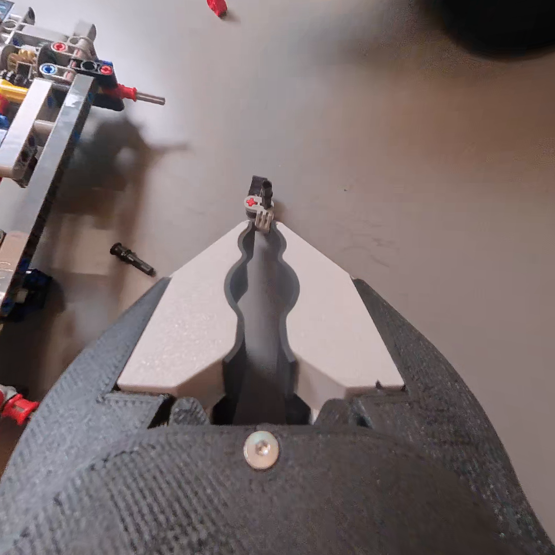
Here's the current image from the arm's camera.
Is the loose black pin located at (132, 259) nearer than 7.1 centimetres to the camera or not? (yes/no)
No.
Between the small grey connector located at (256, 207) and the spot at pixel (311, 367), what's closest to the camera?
spot at pixel (311, 367)
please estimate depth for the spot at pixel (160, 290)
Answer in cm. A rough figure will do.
9
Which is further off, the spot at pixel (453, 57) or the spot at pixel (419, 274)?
spot at pixel (453, 57)
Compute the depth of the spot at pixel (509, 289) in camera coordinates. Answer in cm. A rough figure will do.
16
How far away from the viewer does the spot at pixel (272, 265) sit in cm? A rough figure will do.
16
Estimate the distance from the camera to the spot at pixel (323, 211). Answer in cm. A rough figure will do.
16
